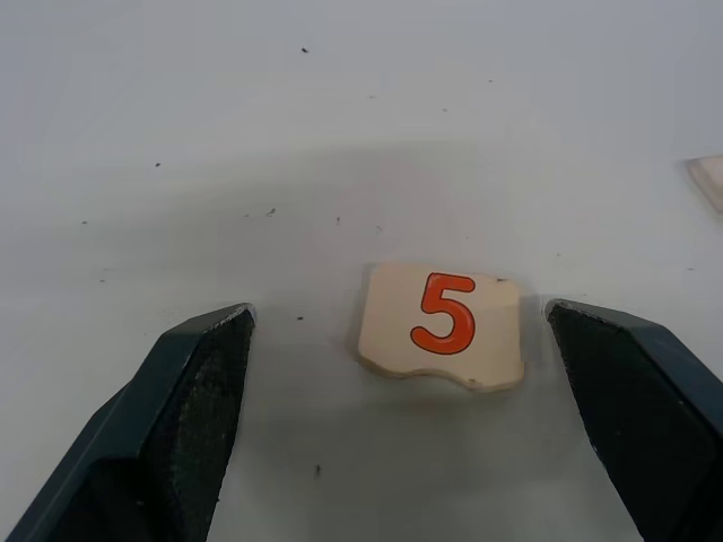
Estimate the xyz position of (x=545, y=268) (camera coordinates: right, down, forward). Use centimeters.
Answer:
(4.7, -0.1, 11.3)

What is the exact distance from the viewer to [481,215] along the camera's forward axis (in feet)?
0.399

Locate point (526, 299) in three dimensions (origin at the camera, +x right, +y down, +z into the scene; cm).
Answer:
(4.1, 0.7, 10.9)

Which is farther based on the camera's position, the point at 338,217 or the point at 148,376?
the point at 338,217

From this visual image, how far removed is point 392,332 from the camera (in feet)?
0.336

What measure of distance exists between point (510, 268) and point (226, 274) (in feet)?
0.236

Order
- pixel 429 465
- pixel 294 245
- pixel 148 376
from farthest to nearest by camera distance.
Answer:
pixel 294 245 > pixel 429 465 > pixel 148 376

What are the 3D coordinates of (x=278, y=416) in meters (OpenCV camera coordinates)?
(-0.018, 0.031, 0.095)

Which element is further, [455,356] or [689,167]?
[689,167]

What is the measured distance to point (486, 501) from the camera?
8.6 cm

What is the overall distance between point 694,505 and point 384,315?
0.064m

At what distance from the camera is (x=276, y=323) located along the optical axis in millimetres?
106

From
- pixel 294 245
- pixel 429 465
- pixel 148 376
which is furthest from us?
pixel 294 245

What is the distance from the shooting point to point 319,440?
0.092m

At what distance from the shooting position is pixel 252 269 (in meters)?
0.113

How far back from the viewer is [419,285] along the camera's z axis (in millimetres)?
110

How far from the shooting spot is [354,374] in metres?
0.099

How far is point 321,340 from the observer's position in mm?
103

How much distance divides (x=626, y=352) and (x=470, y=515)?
0.140 ft

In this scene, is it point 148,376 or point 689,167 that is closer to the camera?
point 148,376

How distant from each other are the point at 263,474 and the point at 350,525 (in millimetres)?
20

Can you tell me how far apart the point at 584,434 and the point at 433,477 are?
0.109ft

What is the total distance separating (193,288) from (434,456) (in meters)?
0.069
